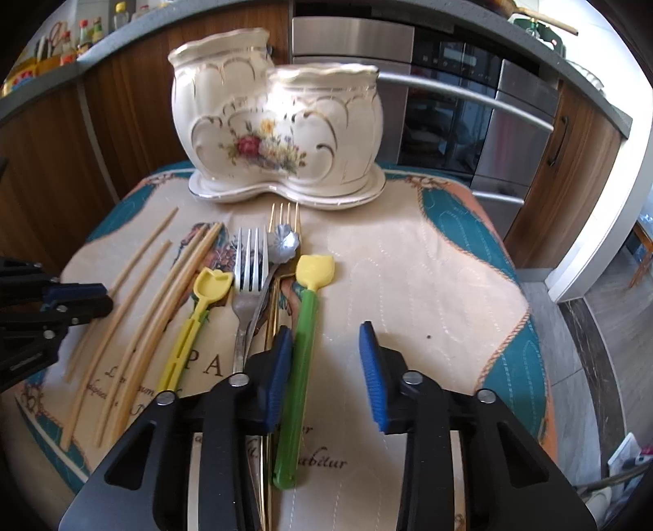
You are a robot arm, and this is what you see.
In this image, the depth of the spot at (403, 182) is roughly 24.0 centimeters.
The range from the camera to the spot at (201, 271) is 16.5 centimeters.
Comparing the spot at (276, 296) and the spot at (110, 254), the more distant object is the spot at (110, 254).
